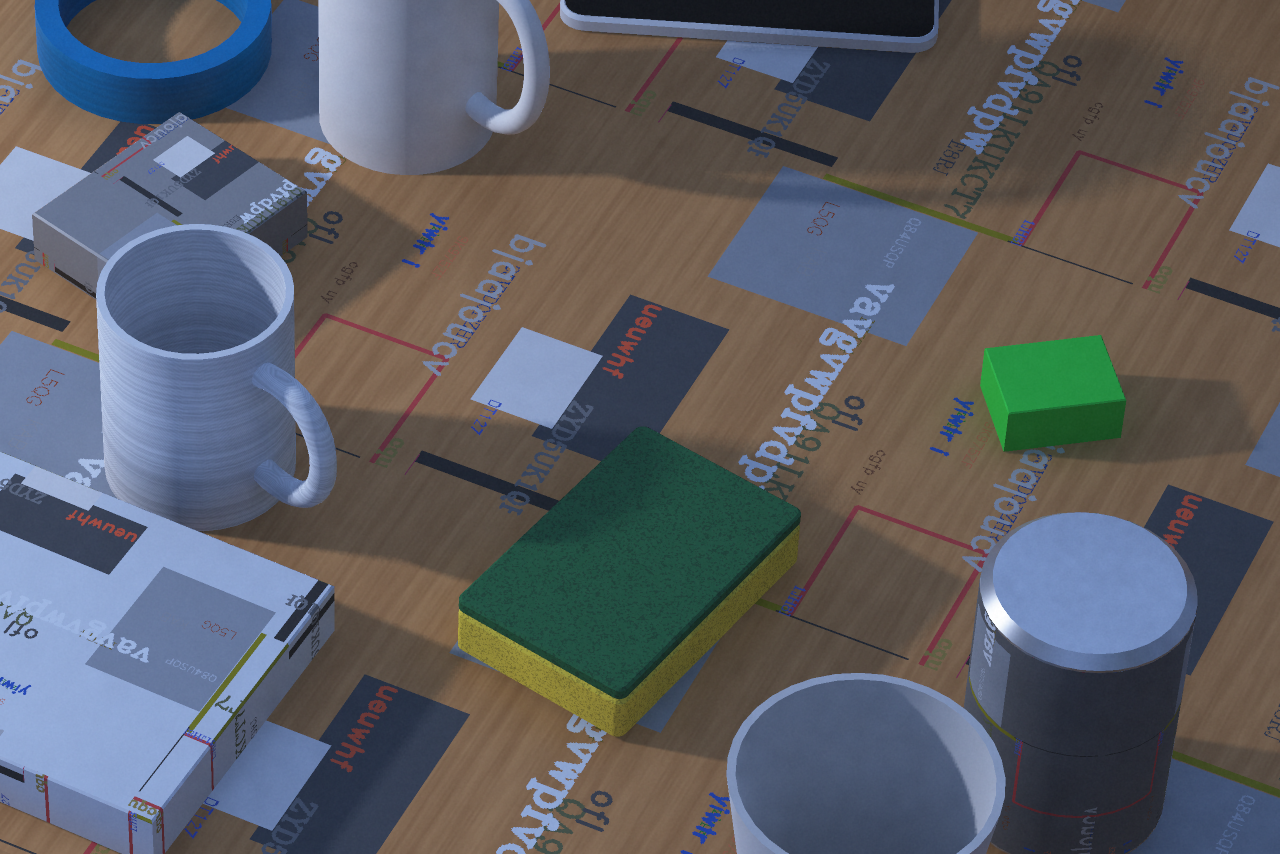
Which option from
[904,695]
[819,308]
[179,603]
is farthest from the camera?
[819,308]

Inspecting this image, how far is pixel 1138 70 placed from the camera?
2102 millimetres

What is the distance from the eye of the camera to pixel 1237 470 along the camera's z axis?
76.40 inches

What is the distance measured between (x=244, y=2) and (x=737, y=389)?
0.283m

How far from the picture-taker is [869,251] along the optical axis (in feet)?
6.622

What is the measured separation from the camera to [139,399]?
1.856m

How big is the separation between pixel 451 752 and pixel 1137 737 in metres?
0.247

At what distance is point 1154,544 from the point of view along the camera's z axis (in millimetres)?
1758

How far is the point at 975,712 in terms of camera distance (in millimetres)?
1772

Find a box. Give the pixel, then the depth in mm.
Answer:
[164, 196], 1987 mm

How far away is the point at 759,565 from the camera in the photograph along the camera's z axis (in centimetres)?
186.8

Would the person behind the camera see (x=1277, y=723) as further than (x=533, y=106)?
No

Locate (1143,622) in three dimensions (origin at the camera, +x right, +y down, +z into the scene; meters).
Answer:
(0.169, 0.066, 1.732)

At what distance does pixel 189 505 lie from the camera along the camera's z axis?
1.887m

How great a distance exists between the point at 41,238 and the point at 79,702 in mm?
250

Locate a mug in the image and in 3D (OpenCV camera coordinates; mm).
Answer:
(205, 380), at (-155, -17, 1842)

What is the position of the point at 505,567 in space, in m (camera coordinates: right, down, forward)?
(-0.048, 0.051, 1.853)

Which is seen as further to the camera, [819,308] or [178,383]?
[819,308]

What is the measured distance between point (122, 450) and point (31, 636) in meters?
0.093
